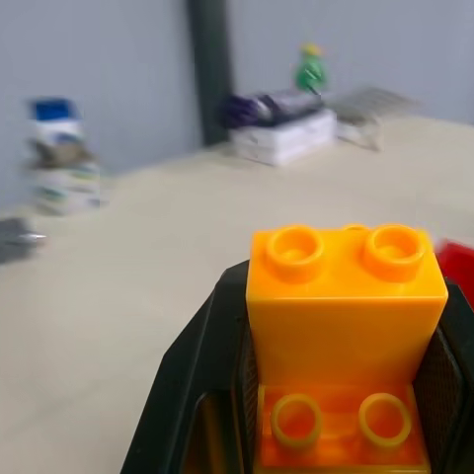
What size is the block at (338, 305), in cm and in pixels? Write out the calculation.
Real span ≈ 3.3 cm
Endpoints: (247, 306), (443, 304)
Apparent span = √((443 - 247)² + (306 - 304)²) = 196 px
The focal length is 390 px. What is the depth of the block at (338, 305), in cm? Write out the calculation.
Distance from the camera = focal length × real span / apparent span = 390 × 3.3 / 196 = 6.6 cm
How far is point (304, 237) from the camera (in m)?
0.071
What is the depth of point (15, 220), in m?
0.412
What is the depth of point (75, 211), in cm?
49.8
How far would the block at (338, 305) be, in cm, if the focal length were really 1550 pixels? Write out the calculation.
Distance from the camera = focal length × real span / apparent span = 1550 × 3.3 / 196 = 26.1 cm
